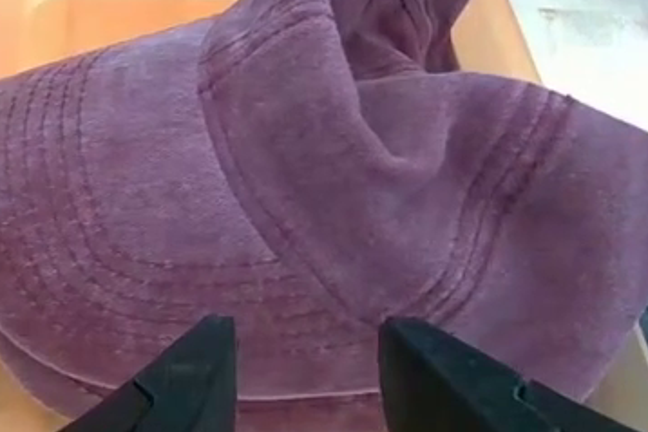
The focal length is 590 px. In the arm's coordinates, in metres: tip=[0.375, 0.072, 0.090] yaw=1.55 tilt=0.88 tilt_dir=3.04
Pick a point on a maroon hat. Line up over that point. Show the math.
Maroon hat: pixel (321, 192)
Where the gripper would land: (269, 406)
Gap right in the image ≈ 0.007 m
Gap up in the image ≈ 0.039 m
Image right, in the arm's axes = (cos(yaw), sin(yaw)) = (cos(1.55), sin(1.55)) = (0.021, 1.000)
Image up, in the arm's axes = (-sin(yaw), cos(yaw)) = (-1.000, 0.021)
Move = gap right * image right + gap up * image up = 0.007 * (0.021, 1.000) + 0.039 * (-1.000, 0.021) = (-0.039, 0.008) m
Goal = tip + move = (0.375, 0.072) + (-0.039, 0.008) = (0.336, 0.080) m
Distance to move = sqrt((-0.039)^2 + 0.008^2) = 0.040 m
Already lined up (within 0.02 m)? 0.040 >= 0.02, so no
